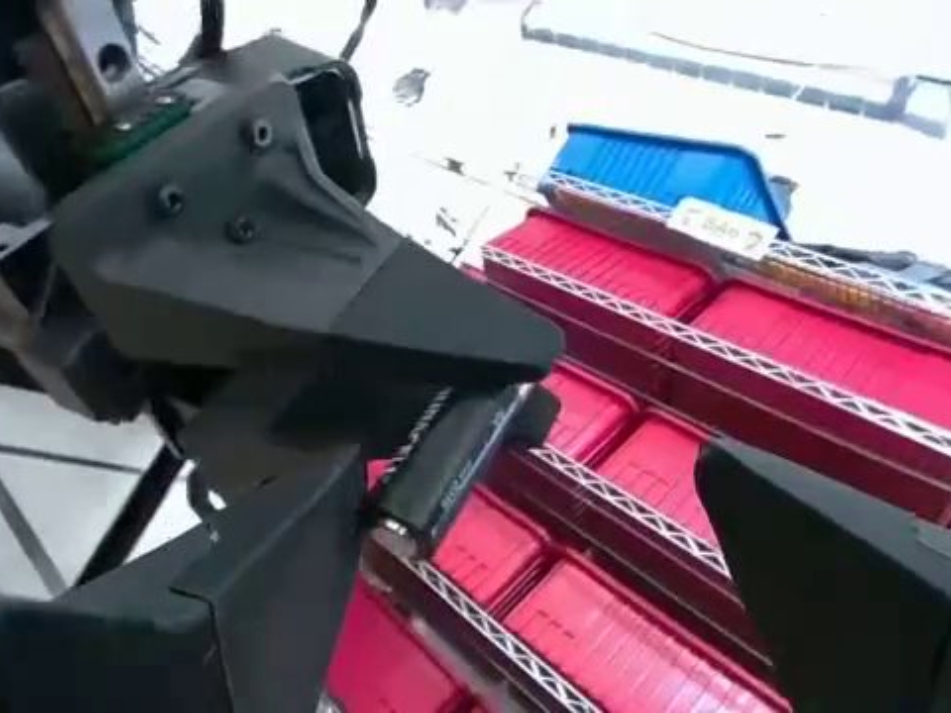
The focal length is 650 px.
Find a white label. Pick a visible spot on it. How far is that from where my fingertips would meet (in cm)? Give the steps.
Where the fingertips would meet: at (544, 466), depth ≈ 10.9 cm
White label: at (718, 226), depth ≈ 121.7 cm
Ahead = object depth - fingertip depth = 121.7 - 10.9 = 110.8 cm
Right of the fingertips ≈ 43.7 cm
Down from the fingertips ≈ -26.5 cm
Distance = √(ahead² + right² + down²) = √(110.8² + 43.7² + (-26.5)²) = 122.0 cm
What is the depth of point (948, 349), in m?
1.02
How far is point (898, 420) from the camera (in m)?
0.96
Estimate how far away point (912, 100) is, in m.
1.86
